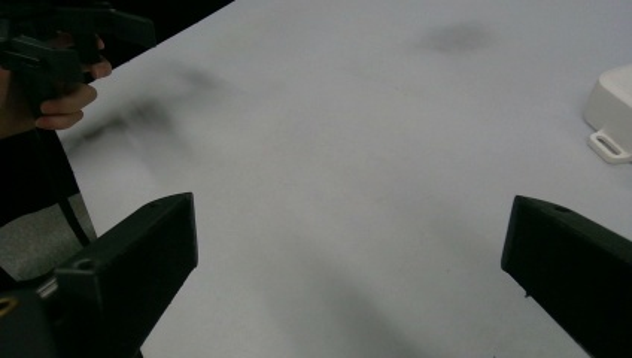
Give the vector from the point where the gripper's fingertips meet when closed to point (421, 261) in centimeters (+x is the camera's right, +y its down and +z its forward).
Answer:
(4.7, 3.7, 5.9)

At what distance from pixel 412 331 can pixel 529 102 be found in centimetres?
17.3

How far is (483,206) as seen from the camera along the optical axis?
0.181m

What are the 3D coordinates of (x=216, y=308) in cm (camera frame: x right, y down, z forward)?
(-5.8, 7.6, 18.9)

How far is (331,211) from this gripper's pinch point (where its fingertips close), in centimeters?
9.8

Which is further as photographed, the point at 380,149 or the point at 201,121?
the point at 201,121

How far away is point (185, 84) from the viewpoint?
39.5 cm

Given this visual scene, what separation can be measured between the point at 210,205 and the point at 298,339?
12.5 centimetres

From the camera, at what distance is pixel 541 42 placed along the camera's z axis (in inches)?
10.03

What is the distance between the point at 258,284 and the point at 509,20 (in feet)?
0.998

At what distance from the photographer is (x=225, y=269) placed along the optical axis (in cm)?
20.5

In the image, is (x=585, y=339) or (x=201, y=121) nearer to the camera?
(x=585, y=339)

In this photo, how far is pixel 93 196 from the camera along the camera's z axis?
30.0 centimetres

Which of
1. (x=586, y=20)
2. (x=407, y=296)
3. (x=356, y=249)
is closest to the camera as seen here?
(x=407, y=296)

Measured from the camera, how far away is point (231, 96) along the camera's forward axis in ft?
1.123

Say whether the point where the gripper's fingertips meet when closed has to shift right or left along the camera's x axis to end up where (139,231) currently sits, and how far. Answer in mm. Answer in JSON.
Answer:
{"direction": "left", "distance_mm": 47}

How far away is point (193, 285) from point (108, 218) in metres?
0.124

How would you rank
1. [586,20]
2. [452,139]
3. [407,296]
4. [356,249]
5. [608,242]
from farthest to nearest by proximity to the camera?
1. [586,20]
2. [452,139]
3. [356,249]
4. [407,296]
5. [608,242]

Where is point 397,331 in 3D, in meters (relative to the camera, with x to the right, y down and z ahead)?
(0.039, 0.073, 0.153)

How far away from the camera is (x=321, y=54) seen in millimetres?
343

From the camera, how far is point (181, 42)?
496 mm

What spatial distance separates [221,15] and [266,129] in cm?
34.0

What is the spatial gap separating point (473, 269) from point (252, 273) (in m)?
0.123

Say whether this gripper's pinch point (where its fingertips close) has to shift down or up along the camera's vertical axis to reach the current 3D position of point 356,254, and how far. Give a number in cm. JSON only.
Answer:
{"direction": "down", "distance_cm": 3.7}

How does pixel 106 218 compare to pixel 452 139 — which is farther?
pixel 106 218

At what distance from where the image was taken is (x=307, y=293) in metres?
0.179

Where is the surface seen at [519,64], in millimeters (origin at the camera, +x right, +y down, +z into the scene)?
(156, -87, 246)
